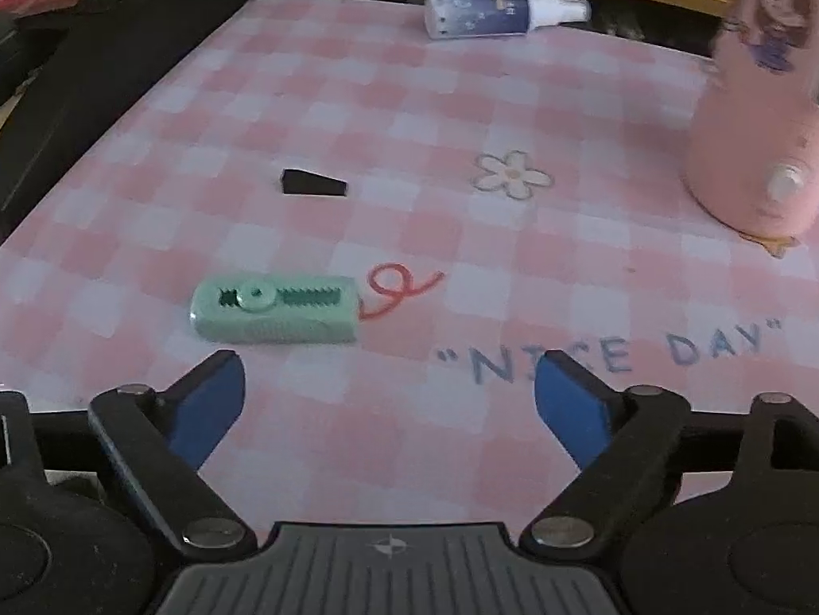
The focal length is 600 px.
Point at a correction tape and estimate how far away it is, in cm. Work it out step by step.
Location: (275, 312)
Edge pixels: (190, 308), (359, 308)
Apparent size = 359 - 190 = 169 px
Physical size: about 6.8 cm
Depth = focal length * physical size / apparent size = 600 * 6.8 / 169 = 24.1 cm
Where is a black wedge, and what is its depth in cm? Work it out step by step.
Location: (315, 182)
Edge pixels: (280, 181), (346, 184)
Apparent size = sqrt((346 - 280)^2 + (184 - 181)^2) = 66 px
Physical size: about 3.3 cm
Depth = focal length * physical size / apparent size = 600 * 3.3 / 66 = 30.0 cm
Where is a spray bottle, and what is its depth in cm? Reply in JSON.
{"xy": [500, 13], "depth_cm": 38.4}
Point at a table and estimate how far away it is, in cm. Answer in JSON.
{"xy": [488, 105], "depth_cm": 34.1}
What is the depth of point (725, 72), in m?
0.239
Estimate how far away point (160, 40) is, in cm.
37.9
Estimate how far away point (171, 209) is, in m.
0.287
